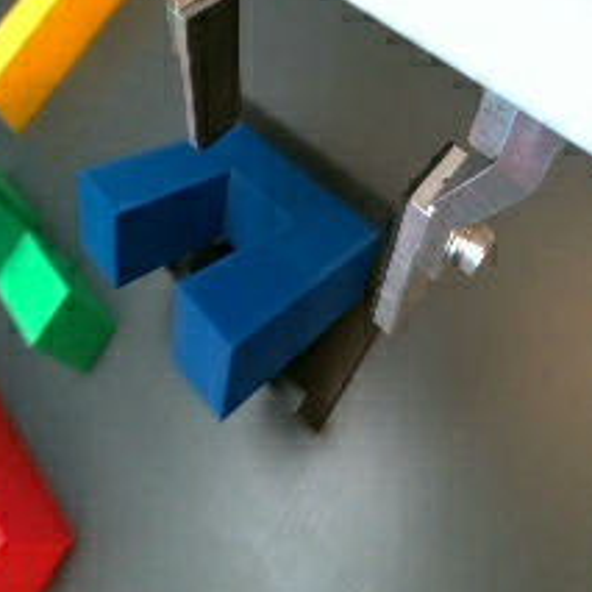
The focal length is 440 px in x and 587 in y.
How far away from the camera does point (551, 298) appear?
0.718 feet

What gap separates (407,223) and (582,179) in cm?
17.1

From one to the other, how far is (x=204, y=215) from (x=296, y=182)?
49 millimetres

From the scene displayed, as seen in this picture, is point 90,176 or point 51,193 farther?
point 51,193

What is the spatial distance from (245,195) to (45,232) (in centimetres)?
18.1

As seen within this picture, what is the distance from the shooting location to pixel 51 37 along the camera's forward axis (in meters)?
0.33

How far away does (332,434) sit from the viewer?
0.22 metres

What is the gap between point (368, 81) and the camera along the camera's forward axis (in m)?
0.28

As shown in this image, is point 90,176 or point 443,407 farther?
point 443,407

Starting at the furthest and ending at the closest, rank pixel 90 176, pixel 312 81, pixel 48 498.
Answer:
pixel 312 81
pixel 48 498
pixel 90 176

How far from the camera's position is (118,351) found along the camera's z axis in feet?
0.86

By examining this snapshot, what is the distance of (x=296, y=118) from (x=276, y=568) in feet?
0.66

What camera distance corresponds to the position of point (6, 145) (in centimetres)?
34.0

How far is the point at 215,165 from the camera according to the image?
21.5 centimetres

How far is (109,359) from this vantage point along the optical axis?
0.26 metres

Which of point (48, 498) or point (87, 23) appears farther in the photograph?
point (87, 23)

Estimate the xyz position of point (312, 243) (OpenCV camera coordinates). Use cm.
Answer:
(0.7, -1.8, 19.5)

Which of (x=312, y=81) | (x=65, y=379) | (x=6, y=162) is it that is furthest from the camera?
(x=6, y=162)

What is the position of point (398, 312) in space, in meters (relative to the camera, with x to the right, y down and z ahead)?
(0.030, 0.004, 0.130)

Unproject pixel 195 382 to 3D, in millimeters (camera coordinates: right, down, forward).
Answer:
(-38, 25, 163)

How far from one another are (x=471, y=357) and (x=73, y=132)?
0.30m

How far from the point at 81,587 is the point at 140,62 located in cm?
27.6

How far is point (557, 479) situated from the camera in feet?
0.65
